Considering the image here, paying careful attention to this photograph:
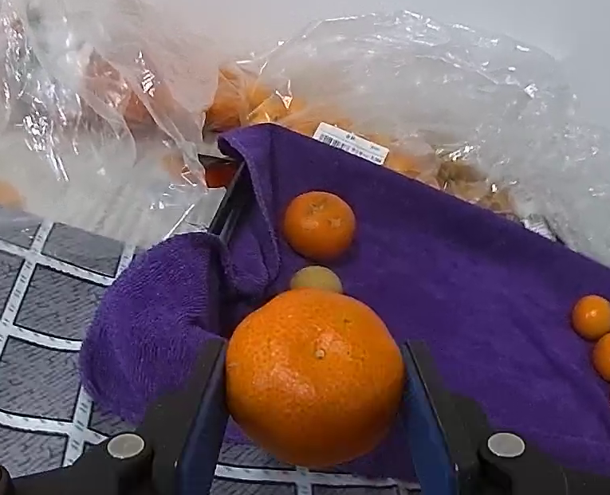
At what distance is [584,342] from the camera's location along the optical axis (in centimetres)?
31.1

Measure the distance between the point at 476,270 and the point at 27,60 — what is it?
327 millimetres

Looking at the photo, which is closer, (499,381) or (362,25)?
(499,381)

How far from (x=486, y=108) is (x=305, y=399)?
391 millimetres

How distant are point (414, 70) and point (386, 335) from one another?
332 mm

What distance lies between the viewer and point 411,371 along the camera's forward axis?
0.342ft

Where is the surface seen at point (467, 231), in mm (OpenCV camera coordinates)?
(119, -11, 345)

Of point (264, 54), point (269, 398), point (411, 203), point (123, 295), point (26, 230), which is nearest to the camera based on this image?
point (269, 398)

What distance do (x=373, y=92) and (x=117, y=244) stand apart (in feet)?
0.838

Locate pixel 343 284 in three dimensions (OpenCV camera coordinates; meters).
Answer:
(0.021, 0.020, 0.270)

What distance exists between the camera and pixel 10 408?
0.482 feet

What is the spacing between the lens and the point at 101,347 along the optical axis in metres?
0.163

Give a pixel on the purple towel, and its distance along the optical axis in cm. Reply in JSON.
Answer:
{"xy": [450, 280], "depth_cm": 31.4}

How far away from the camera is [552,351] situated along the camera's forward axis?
28.5 centimetres

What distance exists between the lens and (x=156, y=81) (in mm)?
282

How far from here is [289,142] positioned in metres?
0.325

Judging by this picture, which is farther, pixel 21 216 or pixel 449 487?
pixel 21 216

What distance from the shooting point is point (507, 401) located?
0.782 ft
